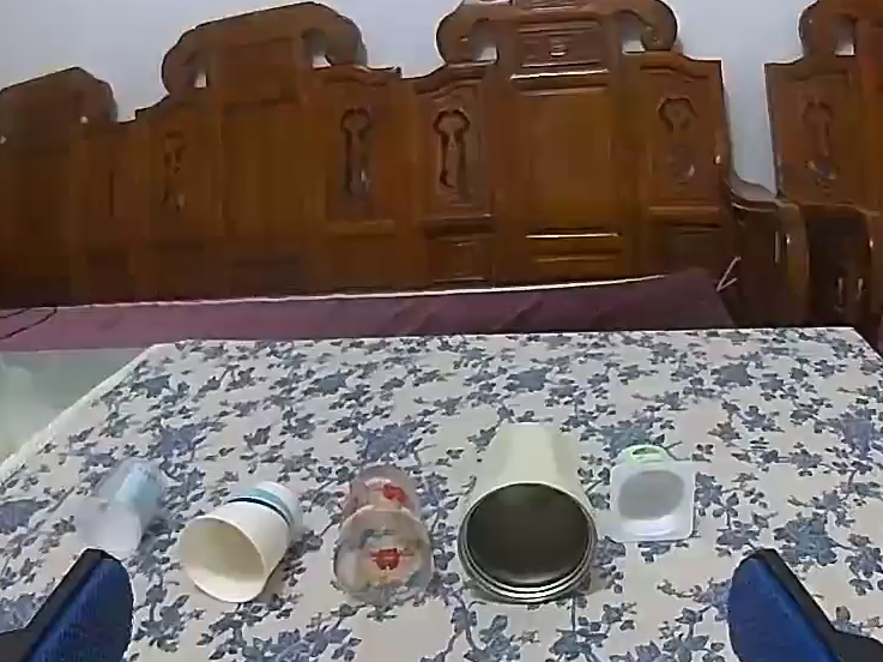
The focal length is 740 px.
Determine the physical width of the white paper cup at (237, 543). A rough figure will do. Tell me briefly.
I'd say 6 centimetres.
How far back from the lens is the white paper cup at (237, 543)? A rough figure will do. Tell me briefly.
I'd estimate 49 centimetres.
